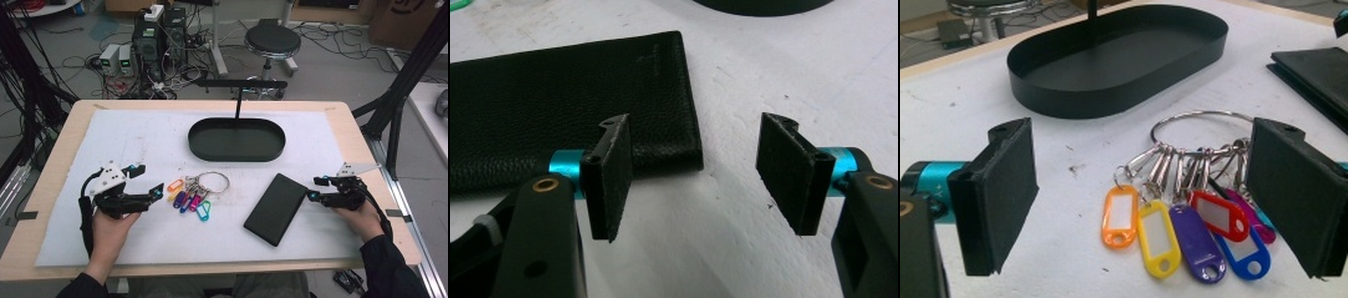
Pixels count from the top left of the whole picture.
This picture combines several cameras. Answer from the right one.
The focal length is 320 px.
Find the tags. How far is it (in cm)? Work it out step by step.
Position in the image: (1184, 223)
Edges: (1177, 206), (1216, 283)
Apparent span = sqrt((1216 - 1177)^2 + (283 - 206)^2) = 86 px
Actual span: about 4.8 cm
Distance = focal length * actual span / apparent span = 320 * 4.8 / 86 = 17.9 cm
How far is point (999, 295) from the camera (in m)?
0.168
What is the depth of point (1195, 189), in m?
0.206
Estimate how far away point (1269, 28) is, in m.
0.484
